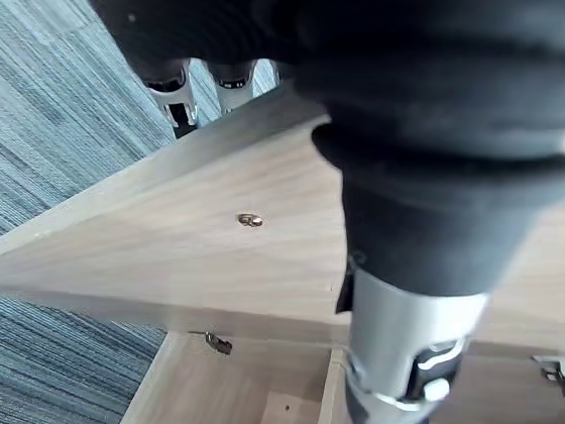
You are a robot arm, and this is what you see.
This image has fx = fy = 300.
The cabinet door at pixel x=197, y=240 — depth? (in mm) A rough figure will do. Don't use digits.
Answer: one hundred twenty-six millimetres
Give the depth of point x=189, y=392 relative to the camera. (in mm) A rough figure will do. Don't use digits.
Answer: six hundred fifty millimetres
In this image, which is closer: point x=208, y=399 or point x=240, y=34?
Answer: point x=240, y=34
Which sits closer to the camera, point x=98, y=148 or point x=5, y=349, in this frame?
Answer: point x=5, y=349
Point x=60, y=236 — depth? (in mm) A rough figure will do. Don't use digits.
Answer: one hundred thirty-eight millimetres
